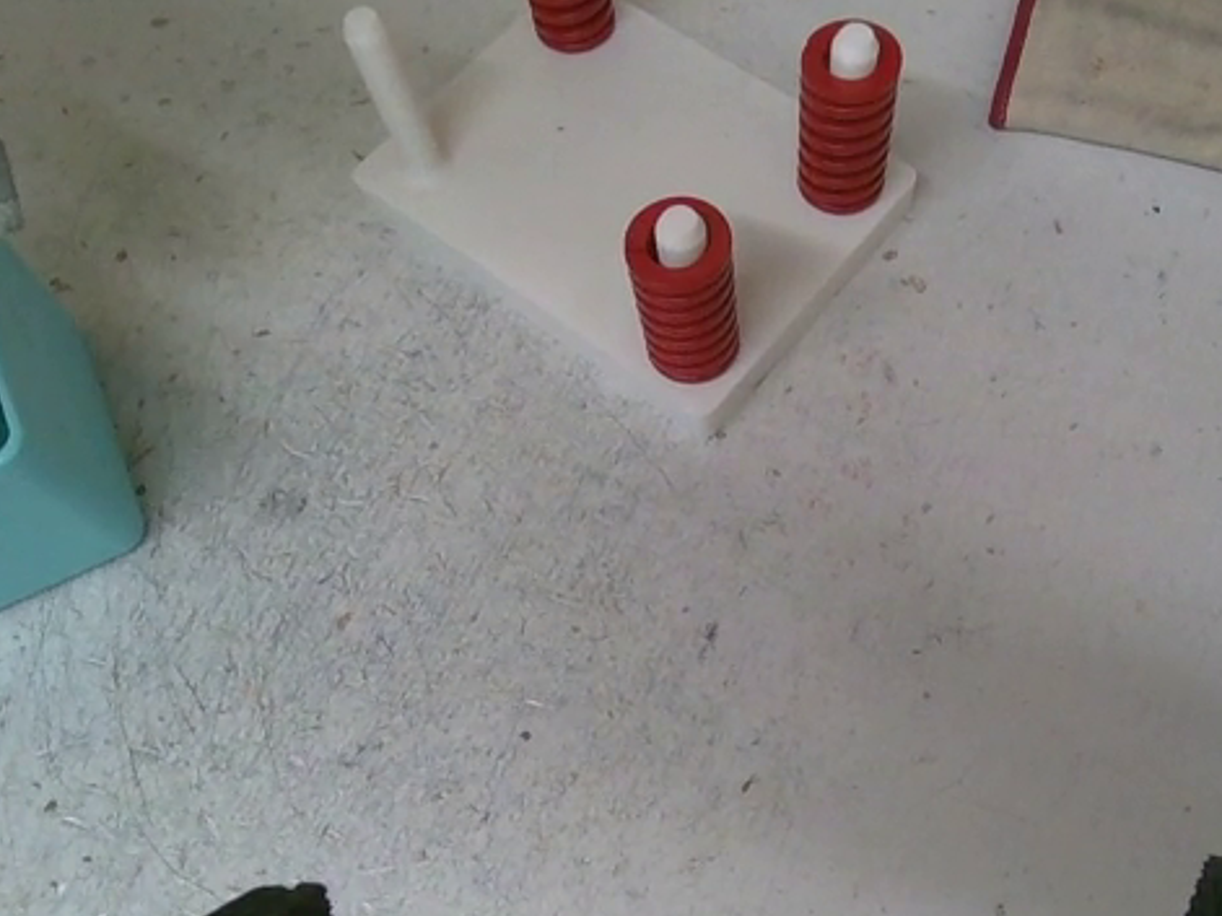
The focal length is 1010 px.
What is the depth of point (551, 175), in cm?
34.6
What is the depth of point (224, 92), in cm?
37.7
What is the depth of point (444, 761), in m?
0.293
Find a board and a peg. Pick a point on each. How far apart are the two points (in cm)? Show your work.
Board: pixel (509, 180), depth ≈ 34.5 cm
Peg: pixel (393, 89), depth ≈ 30.6 cm
Offset across the image ≈ 3.0 cm
Depth offset = 34.5 - 30.6 = 3.9 cm
Total distance = √(offset across the image² + depth offset²) = √(3.0² + 3.9²) = 4.9 cm
